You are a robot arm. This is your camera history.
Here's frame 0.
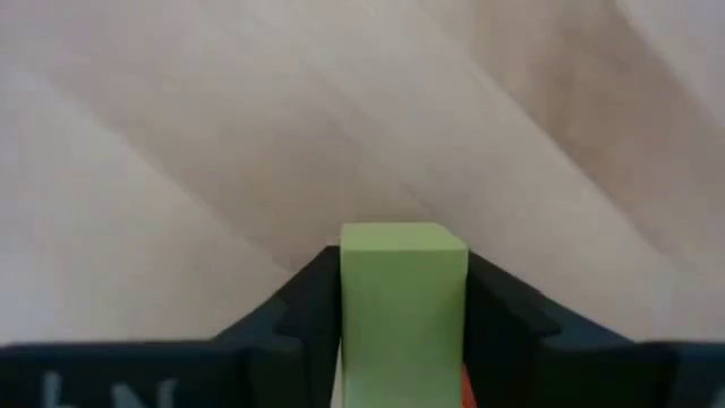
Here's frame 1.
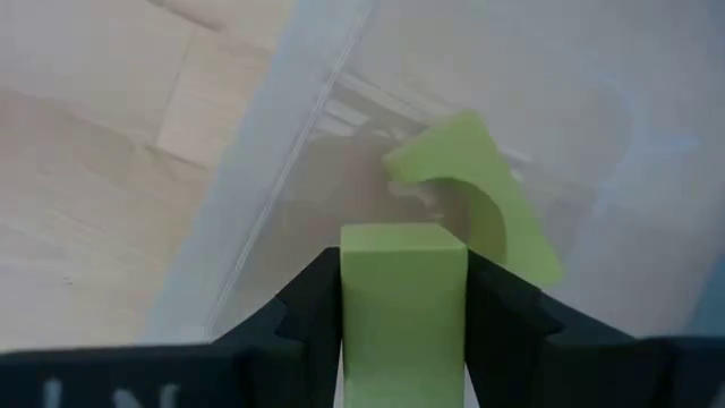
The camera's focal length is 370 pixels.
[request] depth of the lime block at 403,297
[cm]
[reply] 8.3 cm
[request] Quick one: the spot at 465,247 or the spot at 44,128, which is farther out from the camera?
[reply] The spot at 44,128
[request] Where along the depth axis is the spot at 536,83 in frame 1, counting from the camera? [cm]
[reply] 13.6 cm
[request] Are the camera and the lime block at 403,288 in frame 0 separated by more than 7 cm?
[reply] Yes
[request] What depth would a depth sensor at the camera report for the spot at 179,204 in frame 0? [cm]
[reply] 11.4 cm
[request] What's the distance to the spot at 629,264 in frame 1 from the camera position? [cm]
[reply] 14.4 cm
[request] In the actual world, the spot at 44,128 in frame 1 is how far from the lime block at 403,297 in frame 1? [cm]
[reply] 13.5 cm
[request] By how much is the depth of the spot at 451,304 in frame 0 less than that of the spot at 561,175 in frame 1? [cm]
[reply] 5.4 cm
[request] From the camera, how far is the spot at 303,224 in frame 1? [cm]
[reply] 13.5 cm
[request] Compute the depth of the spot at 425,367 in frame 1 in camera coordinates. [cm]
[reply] 8.5 cm
